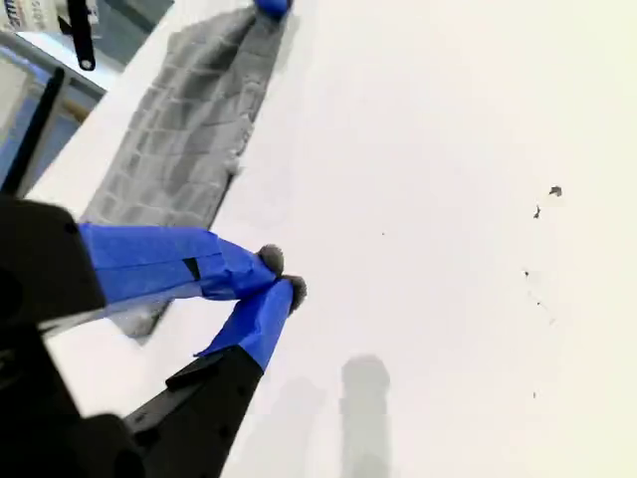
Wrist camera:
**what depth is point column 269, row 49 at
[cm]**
about 31.1 centimetres

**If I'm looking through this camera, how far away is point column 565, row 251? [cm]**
about 13.5 centimetres

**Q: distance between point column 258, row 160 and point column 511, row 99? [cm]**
about 14.5 centimetres

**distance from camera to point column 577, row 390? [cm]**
about 12.1 centimetres

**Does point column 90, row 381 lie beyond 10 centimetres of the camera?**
yes

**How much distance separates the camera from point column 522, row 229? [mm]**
about 146 millimetres

